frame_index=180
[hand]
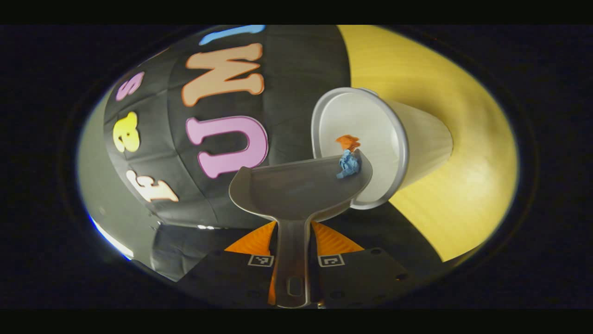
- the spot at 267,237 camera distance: 9.8cm.
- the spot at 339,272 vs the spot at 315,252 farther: The spot at 315,252.
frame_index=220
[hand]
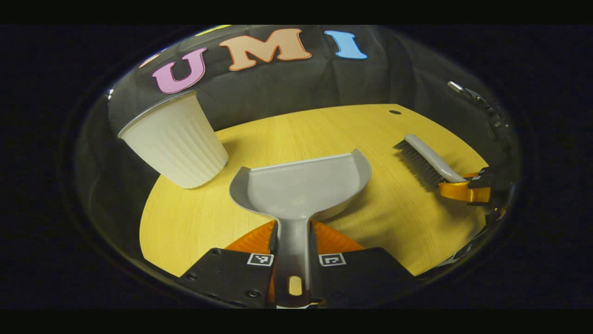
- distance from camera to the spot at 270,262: 6.4cm.
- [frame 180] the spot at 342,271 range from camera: 5.2cm.
